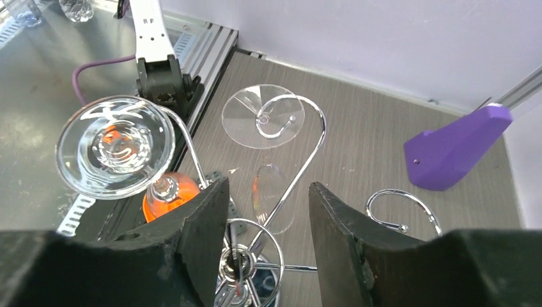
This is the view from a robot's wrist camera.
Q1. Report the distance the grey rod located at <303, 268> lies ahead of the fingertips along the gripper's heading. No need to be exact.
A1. Looks like 7 cm.

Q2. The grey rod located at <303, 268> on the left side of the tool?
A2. no

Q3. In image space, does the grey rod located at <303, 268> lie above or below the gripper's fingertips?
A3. The grey rod located at <303, 268> appears below the gripper's fingertips in the frame.

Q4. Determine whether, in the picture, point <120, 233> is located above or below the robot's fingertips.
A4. In the picture, point <120, 233> is below the robot's fingertips.

